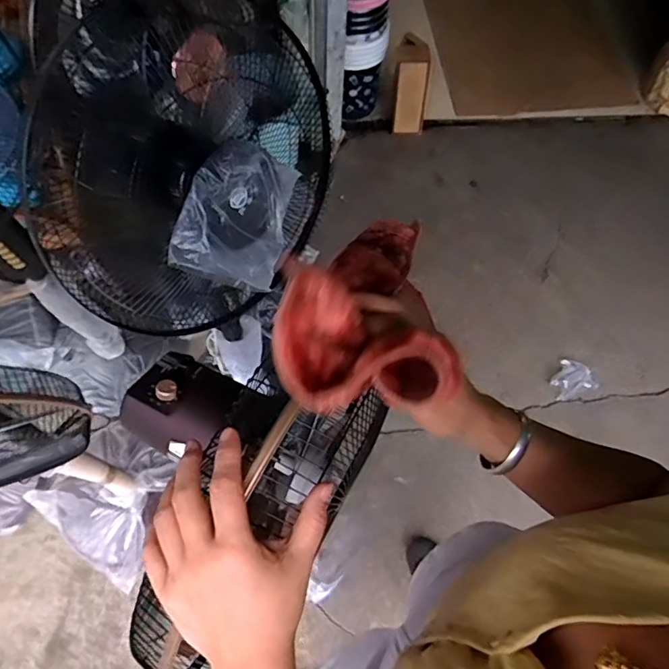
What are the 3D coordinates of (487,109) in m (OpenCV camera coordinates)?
(0.771, -1.136, 2.602)

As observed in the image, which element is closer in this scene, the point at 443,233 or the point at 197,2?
the point at 197,2

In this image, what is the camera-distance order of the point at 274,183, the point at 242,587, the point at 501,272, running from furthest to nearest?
1. the point at 501,272
2. the point at 274,183
3. the point at 242,587

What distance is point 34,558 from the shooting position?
4.327 feet

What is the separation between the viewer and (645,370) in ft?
5.097

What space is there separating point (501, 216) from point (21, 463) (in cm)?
160.3

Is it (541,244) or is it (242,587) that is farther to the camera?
(541,244)

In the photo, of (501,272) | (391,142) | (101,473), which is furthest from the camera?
(391,142)

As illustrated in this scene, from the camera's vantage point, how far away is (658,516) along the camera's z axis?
294 millimetres

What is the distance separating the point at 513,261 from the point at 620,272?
37.2 cm

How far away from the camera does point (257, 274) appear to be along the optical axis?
649mm

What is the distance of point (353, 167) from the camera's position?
1.847 m

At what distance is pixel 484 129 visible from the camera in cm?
193.2

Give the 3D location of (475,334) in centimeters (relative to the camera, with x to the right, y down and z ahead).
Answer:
(43.0, -0.1, 156.9)

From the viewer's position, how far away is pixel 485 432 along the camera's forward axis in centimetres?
39.2

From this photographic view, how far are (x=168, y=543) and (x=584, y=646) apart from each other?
9.59 inches

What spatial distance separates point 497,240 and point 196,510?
1.601m

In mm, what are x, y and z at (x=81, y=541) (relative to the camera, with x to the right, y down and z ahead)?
(-646, 529, 1316)

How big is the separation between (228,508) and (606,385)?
1452 millimetres

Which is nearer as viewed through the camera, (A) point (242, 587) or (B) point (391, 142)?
(A) point (242, 587)

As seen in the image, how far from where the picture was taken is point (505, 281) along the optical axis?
1679 mm

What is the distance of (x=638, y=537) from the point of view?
28.6 cm

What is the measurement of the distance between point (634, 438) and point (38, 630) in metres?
1.625
